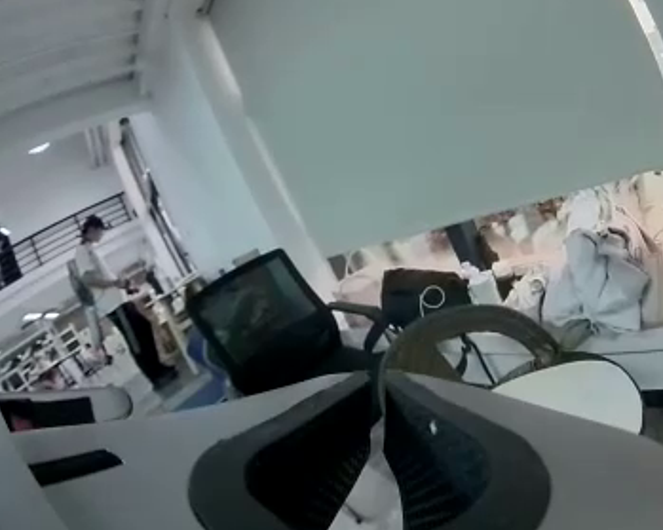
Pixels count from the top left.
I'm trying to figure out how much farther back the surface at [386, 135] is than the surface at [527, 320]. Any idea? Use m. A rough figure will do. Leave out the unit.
0.33
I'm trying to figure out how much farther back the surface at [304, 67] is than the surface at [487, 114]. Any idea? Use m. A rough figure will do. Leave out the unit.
0.41
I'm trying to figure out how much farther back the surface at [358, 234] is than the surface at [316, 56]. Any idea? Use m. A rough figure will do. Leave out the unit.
0.34
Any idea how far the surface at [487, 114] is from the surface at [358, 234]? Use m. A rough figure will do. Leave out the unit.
0.81
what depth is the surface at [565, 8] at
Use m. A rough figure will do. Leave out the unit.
0.40
